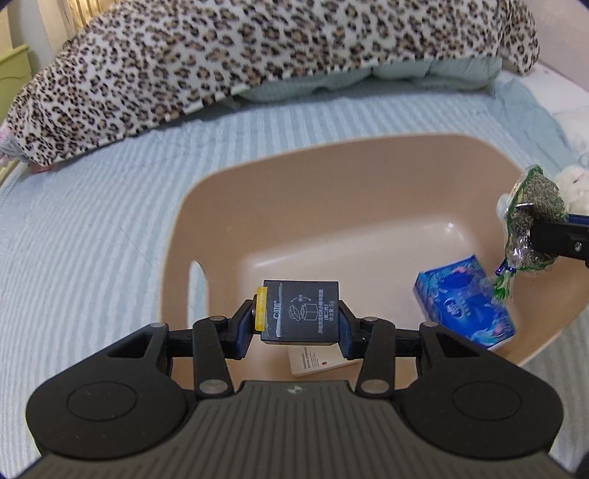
Point (x=68, y=250) is less than 70 cm from camera, true?
(1) Yes
(2) No
1
Point (x=452, y=229) is less than 50 cm from camera, true?
(1) No
(2) Yes
2
Point (x=218, y=189) is less than 50 cm from camera, true?
(1) No
(2) Yes
2
Point (x=264, y=65) is less than 30 cm from camera, true?
(1) Yes
(2) No
2
Point (x=228, y=26) is less than 30 cm from camera, true?
(1) No
(2) Yes
1
Point (x=317, y=112) is less than 30 cm from camera, true?
(1) No
(2) Yes
1
What's the distance from my viewpoint to point (x=516, y=173)?
(1) 19 cm
(2) 32 cm
1
